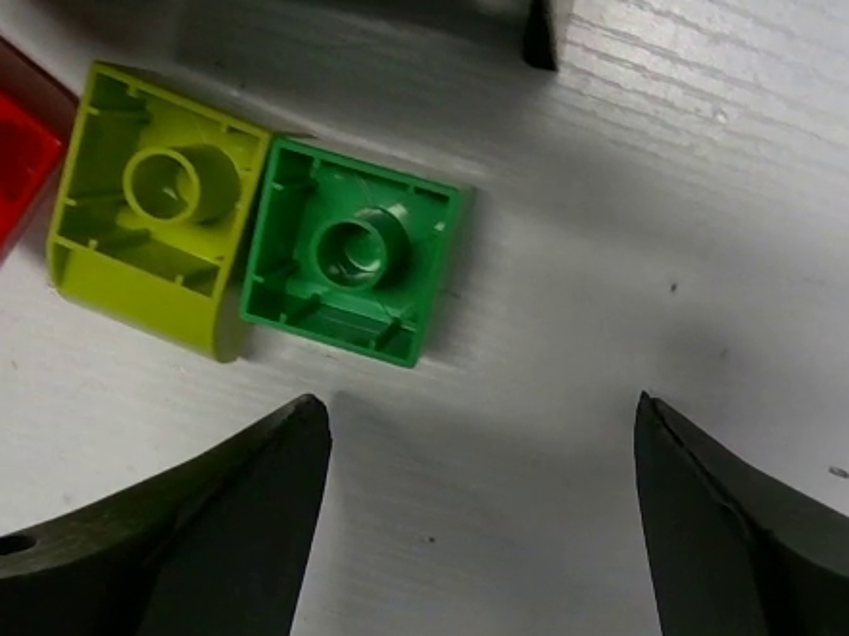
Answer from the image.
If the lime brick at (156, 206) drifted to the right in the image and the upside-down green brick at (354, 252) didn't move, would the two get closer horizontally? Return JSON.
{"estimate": "yes"}
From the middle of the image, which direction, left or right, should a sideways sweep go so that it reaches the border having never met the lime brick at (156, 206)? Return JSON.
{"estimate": "right"}
